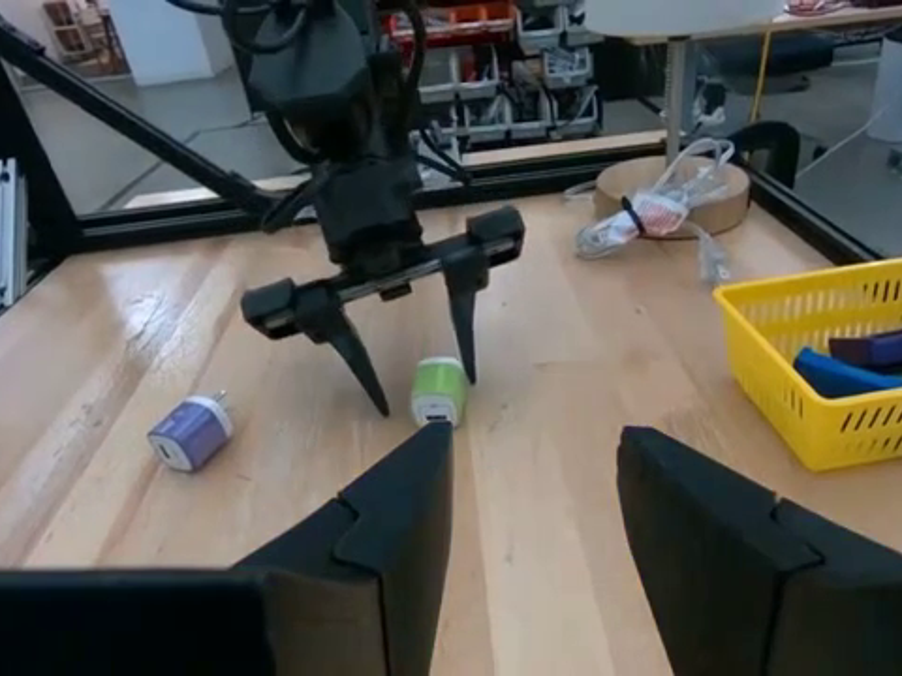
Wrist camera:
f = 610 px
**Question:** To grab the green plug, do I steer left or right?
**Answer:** To grasp the green plug, the jaws have to slide left.

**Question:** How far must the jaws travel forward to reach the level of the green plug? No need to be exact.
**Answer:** Looking down the gripper's axis, the fingertips are behind the green plug by 229 millimetres.

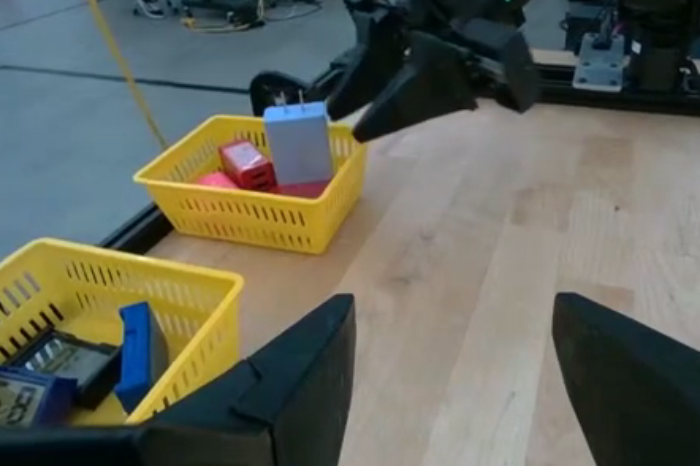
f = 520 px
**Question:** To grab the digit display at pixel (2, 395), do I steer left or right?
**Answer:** To grasp the digit display at pixel (2, 395), the jaws have to slide left.

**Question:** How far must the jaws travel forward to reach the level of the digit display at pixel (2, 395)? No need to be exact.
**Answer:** Looking down the gripper's axis, the fingertips are behind the digit display at pixel (2, 395) by 113 millimetres.

